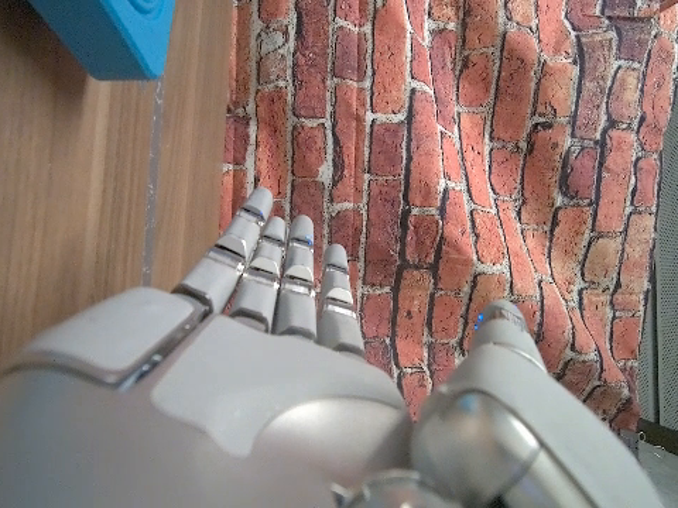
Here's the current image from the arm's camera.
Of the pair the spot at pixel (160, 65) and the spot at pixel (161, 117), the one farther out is the spot at pixel (161, 117).
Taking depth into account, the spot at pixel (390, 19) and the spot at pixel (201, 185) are 16.7 in apart.
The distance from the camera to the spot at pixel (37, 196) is 5.9 in.
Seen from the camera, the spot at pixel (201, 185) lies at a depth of 16.6 in.
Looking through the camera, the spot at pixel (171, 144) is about 12.4 in away.
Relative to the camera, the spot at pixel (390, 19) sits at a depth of 22.1 in.
